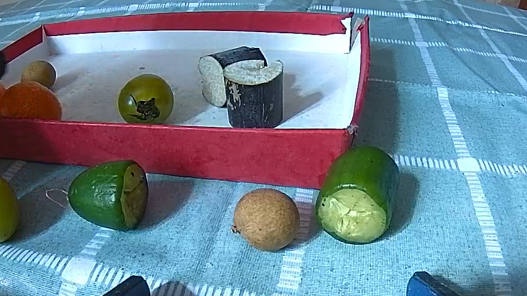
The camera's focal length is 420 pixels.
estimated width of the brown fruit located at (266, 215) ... 1.0 inches
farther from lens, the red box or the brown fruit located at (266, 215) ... the red box
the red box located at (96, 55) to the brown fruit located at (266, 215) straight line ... 11.4 inches
